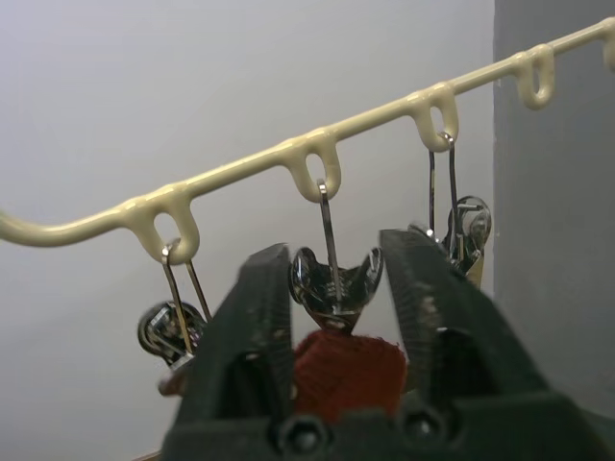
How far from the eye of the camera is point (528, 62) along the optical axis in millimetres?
153

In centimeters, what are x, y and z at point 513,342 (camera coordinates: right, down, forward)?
(3.6, 1.9, 6.5)

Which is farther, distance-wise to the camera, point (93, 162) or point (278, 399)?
point (93, 162)

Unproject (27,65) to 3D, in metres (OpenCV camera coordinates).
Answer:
(-0.359, -0.212, 0.483)

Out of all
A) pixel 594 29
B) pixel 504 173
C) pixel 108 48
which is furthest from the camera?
pixel 504 173

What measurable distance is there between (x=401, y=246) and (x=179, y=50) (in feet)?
1.786

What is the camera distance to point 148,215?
0.122m

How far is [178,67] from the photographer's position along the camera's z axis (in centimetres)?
54.0

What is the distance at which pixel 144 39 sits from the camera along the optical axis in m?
0.509

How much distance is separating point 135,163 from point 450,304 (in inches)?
22.11

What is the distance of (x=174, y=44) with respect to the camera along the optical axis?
52.1cm

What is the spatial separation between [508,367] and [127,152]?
0.580 m

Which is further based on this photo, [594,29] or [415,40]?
[415,40]

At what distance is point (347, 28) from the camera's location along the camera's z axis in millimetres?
566

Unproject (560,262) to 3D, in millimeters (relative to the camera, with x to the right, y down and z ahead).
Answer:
(438, 54, 650)

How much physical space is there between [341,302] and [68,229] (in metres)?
0.090

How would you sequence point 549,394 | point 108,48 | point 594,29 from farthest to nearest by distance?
point 108,48 > point 594,29 > point 549,394

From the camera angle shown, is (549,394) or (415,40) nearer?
(549,394)

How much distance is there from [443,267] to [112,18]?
1.885ft

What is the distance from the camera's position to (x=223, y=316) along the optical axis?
74mm

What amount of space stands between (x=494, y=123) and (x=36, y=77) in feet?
2.354

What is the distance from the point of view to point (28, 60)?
1.575ft

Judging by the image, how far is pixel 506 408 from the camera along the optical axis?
51 mm
